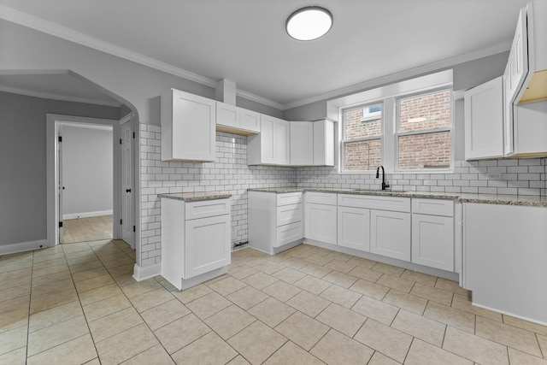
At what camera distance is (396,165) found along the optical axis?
12.3ft

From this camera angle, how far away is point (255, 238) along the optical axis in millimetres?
3865

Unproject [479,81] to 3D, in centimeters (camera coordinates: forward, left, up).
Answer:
(276, -245, 120)

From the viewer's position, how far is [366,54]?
2824 millimetres

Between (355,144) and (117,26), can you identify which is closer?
(117,26)

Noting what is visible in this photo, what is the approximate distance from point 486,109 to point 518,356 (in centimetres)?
224

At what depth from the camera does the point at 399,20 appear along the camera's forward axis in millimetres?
2217

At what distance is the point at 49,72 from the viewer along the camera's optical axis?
2.30 meters

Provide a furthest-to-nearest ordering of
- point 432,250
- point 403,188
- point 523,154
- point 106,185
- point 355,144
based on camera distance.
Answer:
point 106,185 → point 355,144 → point 403,188 → point 432,250 → point 523,154

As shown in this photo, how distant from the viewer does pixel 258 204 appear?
3.84 metres

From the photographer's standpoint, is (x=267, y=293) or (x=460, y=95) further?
(x=460, y=95)

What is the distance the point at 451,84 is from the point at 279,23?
8.66ft

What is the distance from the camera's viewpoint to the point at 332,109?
4281 mm

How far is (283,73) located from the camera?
3363 millimetres

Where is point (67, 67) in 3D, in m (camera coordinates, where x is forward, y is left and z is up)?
(2.34, 2.08, 1.16)

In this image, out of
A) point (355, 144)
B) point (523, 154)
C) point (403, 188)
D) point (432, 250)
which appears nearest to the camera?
point (523, 154)

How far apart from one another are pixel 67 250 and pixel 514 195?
20.5 ft

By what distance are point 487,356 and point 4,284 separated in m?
4.57

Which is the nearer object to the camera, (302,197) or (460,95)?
(460,95)

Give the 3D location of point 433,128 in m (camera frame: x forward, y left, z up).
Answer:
(3.44, -2.37, 0.80)

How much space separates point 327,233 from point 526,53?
2.87m

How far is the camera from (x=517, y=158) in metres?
2.56

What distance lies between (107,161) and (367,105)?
7.42m
